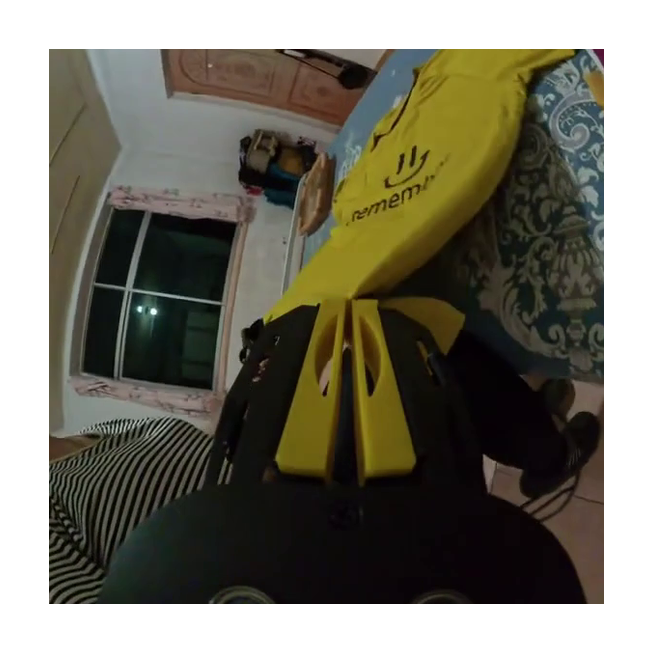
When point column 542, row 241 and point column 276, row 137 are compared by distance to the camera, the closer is point column 542, row 241.
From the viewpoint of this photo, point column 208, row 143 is 332 centimeters away.
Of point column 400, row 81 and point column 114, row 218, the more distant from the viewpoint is point column 114, row 218.
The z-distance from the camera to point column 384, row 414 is 7 centimeters.
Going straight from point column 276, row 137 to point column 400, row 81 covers 320 centimeters.
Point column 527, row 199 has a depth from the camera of 28 centimeters.
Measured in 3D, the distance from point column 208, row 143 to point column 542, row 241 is 453 centimeters.
